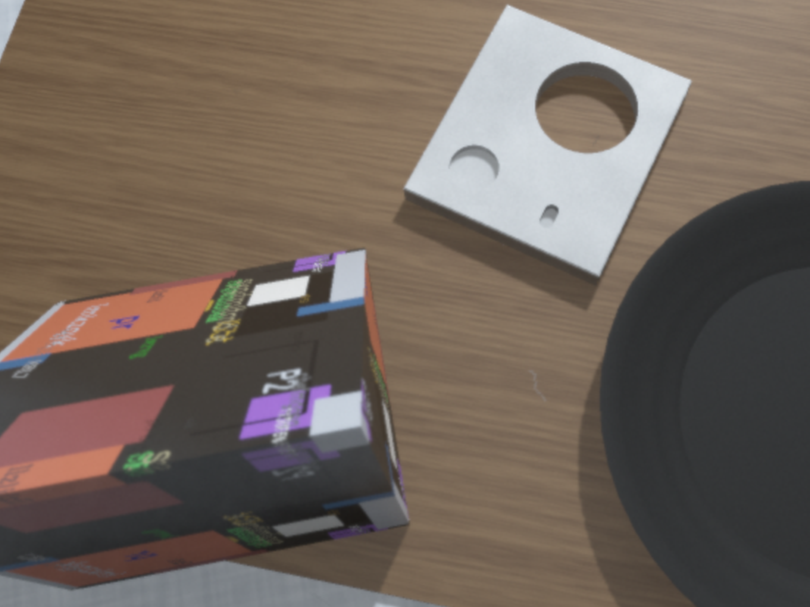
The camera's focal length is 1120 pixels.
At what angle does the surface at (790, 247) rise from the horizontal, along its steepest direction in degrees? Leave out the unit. 25
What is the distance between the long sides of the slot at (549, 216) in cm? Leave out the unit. 0.5
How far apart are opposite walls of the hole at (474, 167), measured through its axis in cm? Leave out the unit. 1.7
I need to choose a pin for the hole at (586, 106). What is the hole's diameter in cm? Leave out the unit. 3.5
